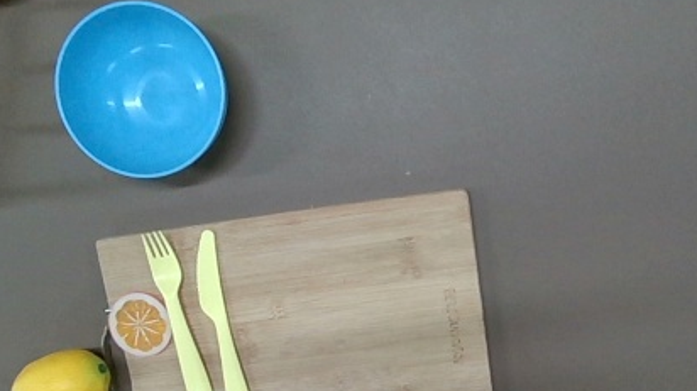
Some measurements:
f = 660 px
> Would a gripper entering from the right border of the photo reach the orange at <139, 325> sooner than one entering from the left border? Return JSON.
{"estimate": "no"}
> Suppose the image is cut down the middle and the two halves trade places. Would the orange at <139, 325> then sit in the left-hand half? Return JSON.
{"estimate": "no"}
